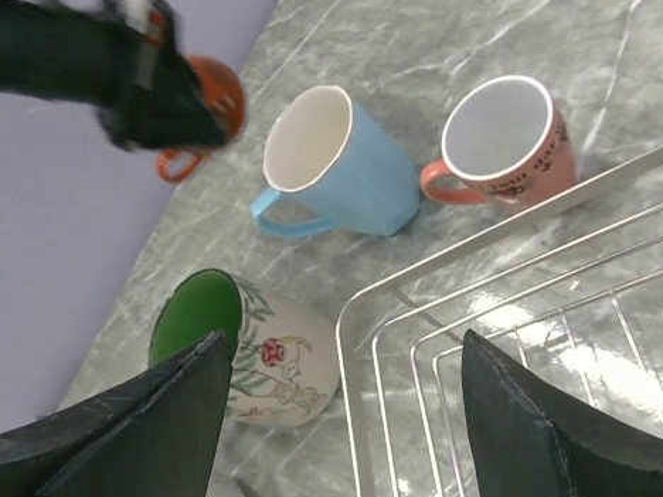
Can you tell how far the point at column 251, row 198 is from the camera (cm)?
59.9 centimetres
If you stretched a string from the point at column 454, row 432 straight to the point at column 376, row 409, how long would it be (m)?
0.066 metres
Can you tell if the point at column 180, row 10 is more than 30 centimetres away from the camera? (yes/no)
yes
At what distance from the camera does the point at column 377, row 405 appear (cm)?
40.8 centimetres
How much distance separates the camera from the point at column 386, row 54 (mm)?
545 millimetres
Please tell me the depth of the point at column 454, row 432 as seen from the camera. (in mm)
363 millimetres
